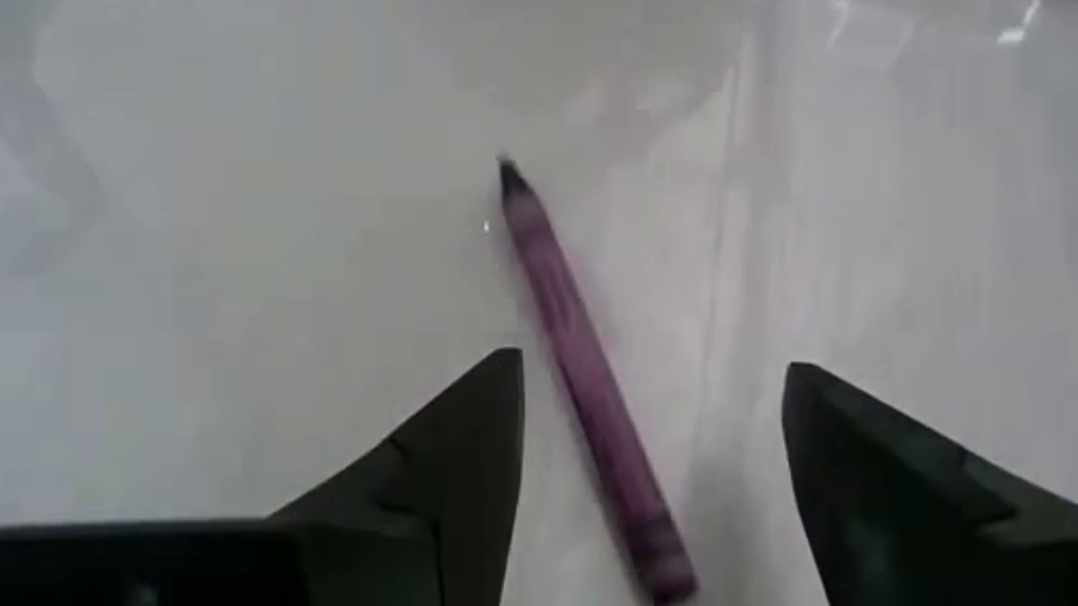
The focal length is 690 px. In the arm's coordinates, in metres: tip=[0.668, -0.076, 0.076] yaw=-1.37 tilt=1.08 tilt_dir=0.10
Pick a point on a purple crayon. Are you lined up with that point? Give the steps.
Purple crayon: pixel (650, 532)
Where the gripper would land if lowered straight down: (625, 449)
Offset right in the picture ≈ 0.004 m
Offset up in the picture ≈ -0.014 m
Picture right, in the arm's axes = (cos(yaw), sin(yaw)) = (cos(-1.37), sin(-1.37)) = (0.199, -0.980)
Picture up, in the arm's axes = (-sin(yaw), cos(yaw)) = (0.980, 0.199)
Move = offset right · picture right + offset up · picture up = 0.004 · (0.199, -0.980) + (-0.014) · (0.980, 0.199) = (-0.013, -0.007) m
New position = tip + move = (0.668, -0.076) + (-0.013, -0.007) = (0.655, -0.083) m
Distance to move = √((-0.013)² + (-0.007)²) = 0.015 m
Lined up (within 0.02 m)? 0.015 < 0.02, so yes
